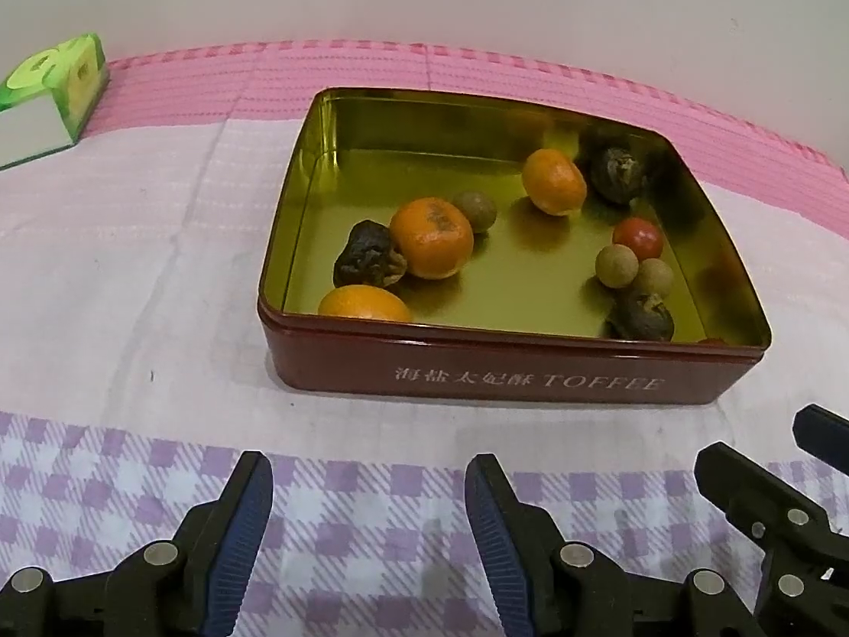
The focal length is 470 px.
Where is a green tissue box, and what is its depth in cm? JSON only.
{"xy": [43, 103], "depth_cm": 27.8}
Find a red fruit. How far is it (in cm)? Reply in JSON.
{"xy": [641, 235], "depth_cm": 22.5}
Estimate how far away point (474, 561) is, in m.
0.16
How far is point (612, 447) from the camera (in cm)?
18.8
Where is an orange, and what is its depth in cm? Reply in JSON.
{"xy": [433, 235], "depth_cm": 21.2}
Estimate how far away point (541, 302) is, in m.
0.23
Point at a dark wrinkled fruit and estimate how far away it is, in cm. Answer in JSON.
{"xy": [370, 259], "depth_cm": 19.9}
